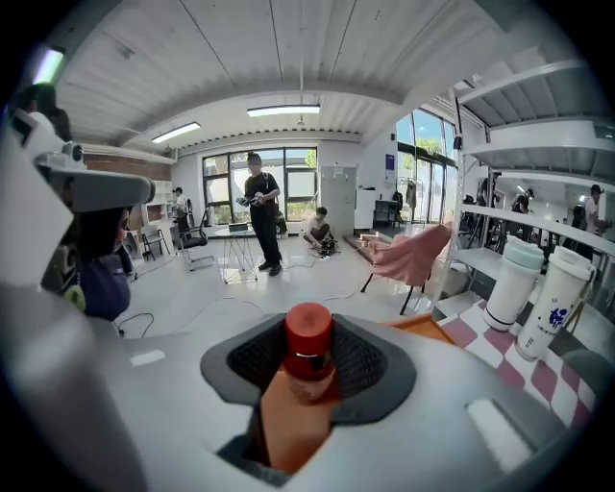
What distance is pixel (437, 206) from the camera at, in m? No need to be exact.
4.19m.
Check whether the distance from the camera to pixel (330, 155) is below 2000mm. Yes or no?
No.
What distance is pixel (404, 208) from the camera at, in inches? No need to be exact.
161in.
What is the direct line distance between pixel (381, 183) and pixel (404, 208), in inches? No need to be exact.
46in.
